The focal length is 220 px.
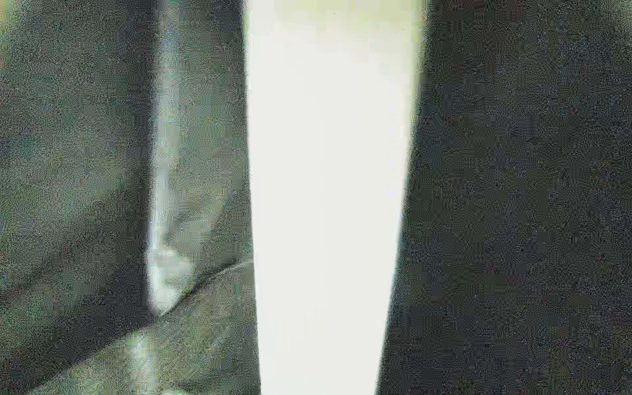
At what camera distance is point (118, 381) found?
2.76 inches

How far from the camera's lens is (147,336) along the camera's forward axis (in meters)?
0.077

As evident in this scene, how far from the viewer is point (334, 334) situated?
8.2cm

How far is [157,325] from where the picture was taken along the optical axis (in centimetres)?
7.9

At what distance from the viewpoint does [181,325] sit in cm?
8.1

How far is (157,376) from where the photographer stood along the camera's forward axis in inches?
2.88

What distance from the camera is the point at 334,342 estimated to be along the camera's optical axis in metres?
0.085

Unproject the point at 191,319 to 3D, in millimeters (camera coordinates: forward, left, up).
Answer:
(83, 45, -40)

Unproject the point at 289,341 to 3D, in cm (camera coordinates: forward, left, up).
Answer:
(8.5, 0.9, -4.9)

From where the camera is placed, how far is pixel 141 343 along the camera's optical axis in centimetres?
7.5

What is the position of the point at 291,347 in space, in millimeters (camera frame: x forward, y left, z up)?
(85, 8, -51)

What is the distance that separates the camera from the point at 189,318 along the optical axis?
83 millimetres
